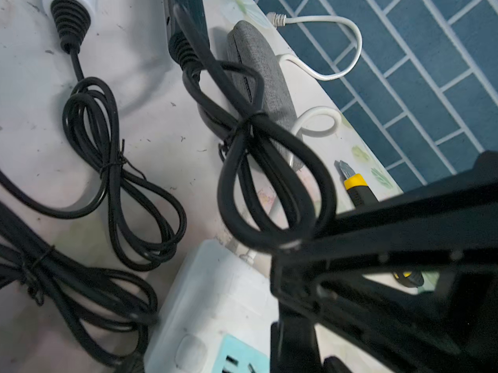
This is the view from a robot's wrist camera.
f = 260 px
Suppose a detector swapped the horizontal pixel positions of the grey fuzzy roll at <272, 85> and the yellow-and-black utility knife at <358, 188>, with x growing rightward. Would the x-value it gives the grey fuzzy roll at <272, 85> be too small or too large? Too large.
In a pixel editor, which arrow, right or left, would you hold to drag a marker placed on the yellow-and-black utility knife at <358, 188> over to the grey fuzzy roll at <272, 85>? Left.
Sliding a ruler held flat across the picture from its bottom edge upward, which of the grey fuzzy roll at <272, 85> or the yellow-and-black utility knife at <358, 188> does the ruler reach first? The yellow-and-black utility knife.
